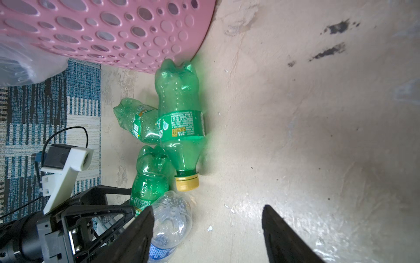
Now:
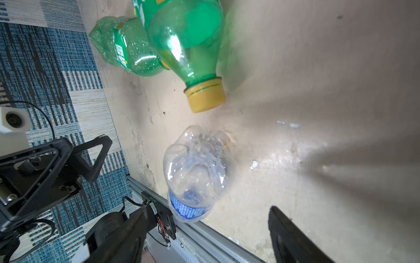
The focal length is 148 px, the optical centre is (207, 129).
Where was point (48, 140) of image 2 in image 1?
[30, 157]
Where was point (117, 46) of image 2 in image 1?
[135, 125]
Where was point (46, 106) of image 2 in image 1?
[40, 125]
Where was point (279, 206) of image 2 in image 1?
[221, 261]
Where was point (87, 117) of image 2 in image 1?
[76, 140]
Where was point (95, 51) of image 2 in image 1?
[104, 88]
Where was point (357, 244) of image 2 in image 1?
out of view
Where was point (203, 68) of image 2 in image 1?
[189, 165]
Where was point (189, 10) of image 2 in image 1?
[185, 142]
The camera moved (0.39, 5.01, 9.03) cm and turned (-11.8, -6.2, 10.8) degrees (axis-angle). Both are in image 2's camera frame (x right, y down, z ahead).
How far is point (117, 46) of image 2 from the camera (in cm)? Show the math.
In image 1: (135, 125)
Lens distortion: small, but non-square pixels can throw off triangulation
Depth by eye ≈ 17.2 cm
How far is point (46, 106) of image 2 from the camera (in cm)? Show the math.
In image 1: (40, 125)
Lens distortion: small
Corrected for the turn = (40, 125) rotated by (11.8, 6.2, -10.8) degrees = (71, 123)
Parallax in x = 71 − 46 = 25 px
Pixels from centre = 71 − 207 = -136 px
Depth = (focal length × move right − pixels from centre × move ahead) ÷ parallax = (148 × 0.39 − (-136) × 9.03) ÷ 25 = (57.72 − (-1228.08)) ÷ 25 = 1285.8 ÷ 25 = 51.4 cm
